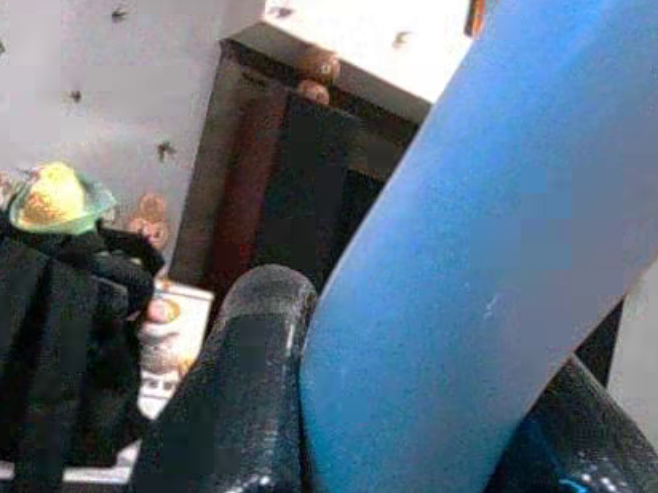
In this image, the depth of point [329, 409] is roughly 0.062 m.
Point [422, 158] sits 0.060 m from the camera.
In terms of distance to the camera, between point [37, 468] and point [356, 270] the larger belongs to point [37, 468].
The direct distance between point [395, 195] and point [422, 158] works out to 0.004 m.
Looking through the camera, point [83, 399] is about 0.635 m away.
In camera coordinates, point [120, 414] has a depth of 0.701 m.
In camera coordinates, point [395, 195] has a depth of 0.062 m.
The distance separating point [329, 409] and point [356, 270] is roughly 0.014 m.
